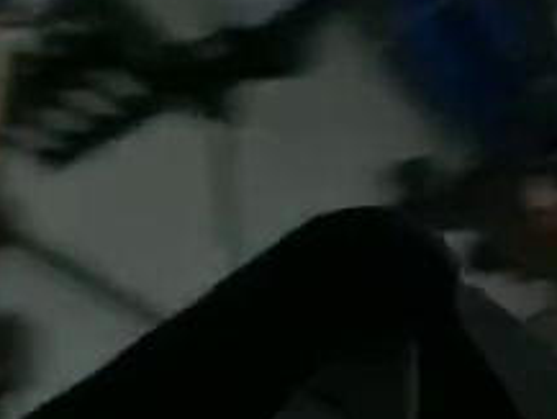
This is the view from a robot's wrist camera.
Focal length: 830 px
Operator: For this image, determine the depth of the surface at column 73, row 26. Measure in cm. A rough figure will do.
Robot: 86cm
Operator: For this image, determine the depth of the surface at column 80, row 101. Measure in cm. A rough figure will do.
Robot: 93cm
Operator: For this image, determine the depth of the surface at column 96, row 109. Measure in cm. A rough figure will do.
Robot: 94cm
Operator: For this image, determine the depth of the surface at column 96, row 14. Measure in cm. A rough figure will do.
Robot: 87cm
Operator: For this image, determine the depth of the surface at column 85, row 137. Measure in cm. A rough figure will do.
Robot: 97cm
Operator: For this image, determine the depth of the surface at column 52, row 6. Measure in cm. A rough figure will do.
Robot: 79cm
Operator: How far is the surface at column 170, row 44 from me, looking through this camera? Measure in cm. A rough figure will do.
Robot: 93cm
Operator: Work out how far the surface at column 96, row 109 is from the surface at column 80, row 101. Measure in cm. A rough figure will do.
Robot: 2cm
